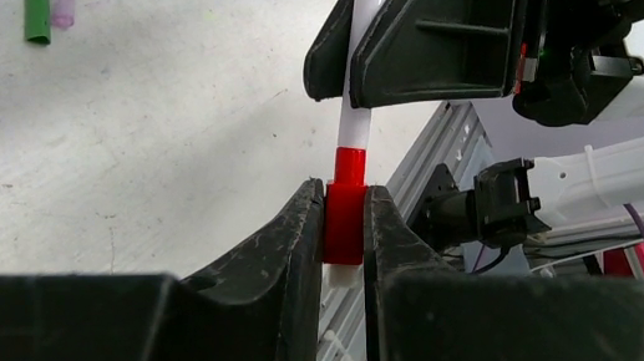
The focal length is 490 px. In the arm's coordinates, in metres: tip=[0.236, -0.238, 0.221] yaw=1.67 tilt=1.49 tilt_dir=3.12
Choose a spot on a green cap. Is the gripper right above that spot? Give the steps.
Green cap: pixel (37, 1)
Spot straight below the gripper: (346, 195)
Offset right in the picture ≈ -0.059 m
Offset up in the picture ≈ 0.158 m
Picture right, in the arm's axes = (cos(yaw), sin(yaw)) = (cos(1.67), sin(1.67)) = (-0.099, 0.995)
Picture up, in the arm's axes = (-sin(yaw), cos(yaw)) = (-0.995, -0.099)
Move = offset right × picture right + offset up × picture up = -0.059 × (-0.099, 0.995) + 0.158 × (-0.995, -0.099) = (-0.151, -0.074) m
Target = tip + move = (0.236, -0.238) + (-0.151, -0.074) = (0.085, -0.312) m
Distance to move = √((-0.151)² + (-0.074)²) = 0.168 m
Lined up (within 0.02 m)? 0.168 ≥ 0.02, so no
